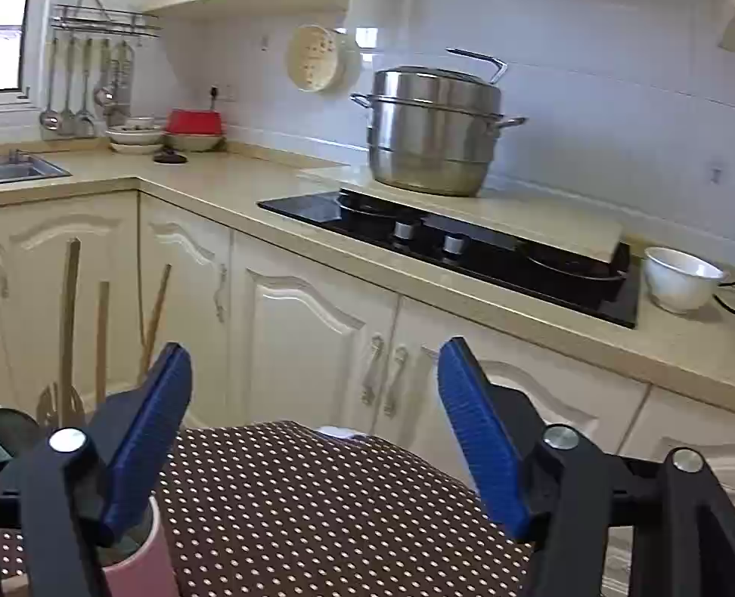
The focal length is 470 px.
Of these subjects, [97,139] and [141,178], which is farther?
[97,139]

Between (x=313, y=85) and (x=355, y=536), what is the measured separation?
3.605ft

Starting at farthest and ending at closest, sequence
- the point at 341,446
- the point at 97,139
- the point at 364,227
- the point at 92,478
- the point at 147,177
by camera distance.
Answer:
1. the point at 97,139
2. the point at 147,177
3. the point at 364,227
4. the point at 341,446
5. the point at 92,478

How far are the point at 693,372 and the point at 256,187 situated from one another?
871 millimetres

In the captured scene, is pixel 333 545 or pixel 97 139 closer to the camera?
pixel 333 545

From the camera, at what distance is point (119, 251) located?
103.4 centimetres

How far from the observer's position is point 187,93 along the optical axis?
1.471 metres

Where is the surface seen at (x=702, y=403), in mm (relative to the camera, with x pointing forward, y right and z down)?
(432, 389, 136)

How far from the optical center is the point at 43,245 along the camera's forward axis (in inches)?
33.86

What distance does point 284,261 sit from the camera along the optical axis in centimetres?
72.9

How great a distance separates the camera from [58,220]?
87.0 centimetres

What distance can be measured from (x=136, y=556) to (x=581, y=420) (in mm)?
512

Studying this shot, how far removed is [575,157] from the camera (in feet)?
2.867

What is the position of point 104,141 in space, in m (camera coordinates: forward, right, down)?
(1.278, -0.845, -0.490)

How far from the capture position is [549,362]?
53.0 centimetres

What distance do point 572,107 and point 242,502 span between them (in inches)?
35.82

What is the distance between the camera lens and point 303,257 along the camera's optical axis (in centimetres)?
70.4

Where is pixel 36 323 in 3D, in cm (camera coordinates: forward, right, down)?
(90.8, -77.2, 8.7)

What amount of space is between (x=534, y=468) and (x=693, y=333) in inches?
23.64

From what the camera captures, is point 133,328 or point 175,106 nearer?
point 133,328

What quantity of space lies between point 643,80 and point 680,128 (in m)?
0.122

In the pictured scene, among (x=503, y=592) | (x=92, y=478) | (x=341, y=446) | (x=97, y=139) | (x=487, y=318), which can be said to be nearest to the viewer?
(x=92, y=478)

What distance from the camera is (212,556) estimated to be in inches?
10.71
